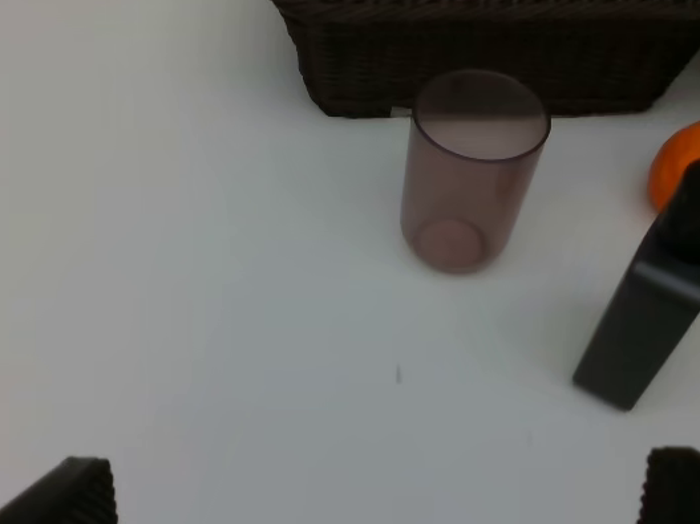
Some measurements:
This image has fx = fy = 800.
If your eyes travel down the frame, which of the bottle at 684,256 or the cup is the final one they meet?
the bottle
After rotating the image 360 degrees, does the bottle at 684,256 appear to the left of the cup?
no
With zero at the image's left edge, would a horizontal ruler reading at the cup exceed one at the bottle at 684,256?
no
In OpenGL-style texture coordinates with v = 0 at the bottom of the image, which has the smaller v, the bottle at 684,256 or the cup?
the bottle
